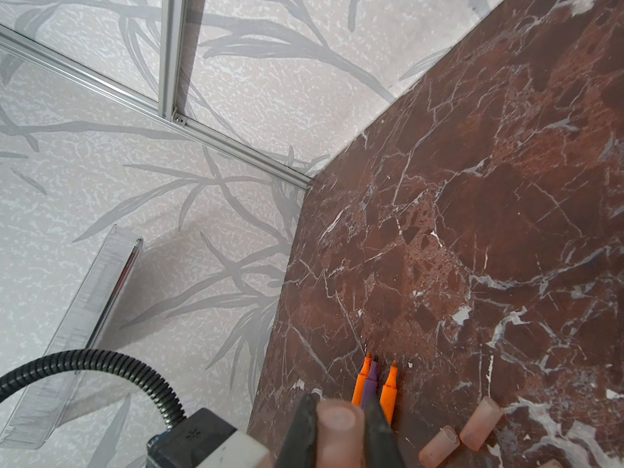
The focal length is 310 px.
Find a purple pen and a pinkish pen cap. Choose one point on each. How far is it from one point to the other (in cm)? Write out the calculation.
Purple pen: pixel (369, 386), depth ≈ 35.5 cm
Pinkish pen cap: pixel (443, 445), depth ≈ 25.3 cm
Gap in the image plane ≈ 4.9 cm
Depth gap = 35.5 − 25.3 = 10.2 cm
Straight-line distance = √(gap in the image plane² + depth gap²) = √(4.9² + 10.2²) = 11.3 cm
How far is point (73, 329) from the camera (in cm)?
53.0
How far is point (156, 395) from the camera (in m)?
0.165
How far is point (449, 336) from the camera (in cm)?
29.5
